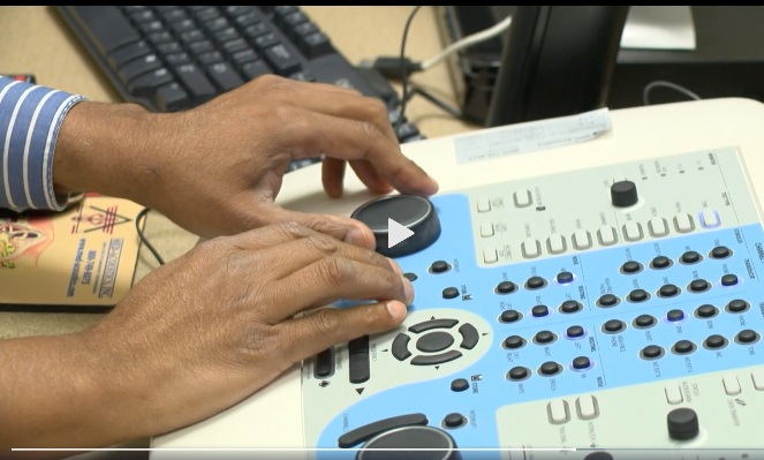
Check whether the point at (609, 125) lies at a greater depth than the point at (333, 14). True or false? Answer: false
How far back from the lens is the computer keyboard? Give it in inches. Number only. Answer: 49
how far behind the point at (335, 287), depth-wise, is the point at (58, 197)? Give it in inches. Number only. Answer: 6
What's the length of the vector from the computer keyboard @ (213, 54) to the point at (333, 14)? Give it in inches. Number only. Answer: 6
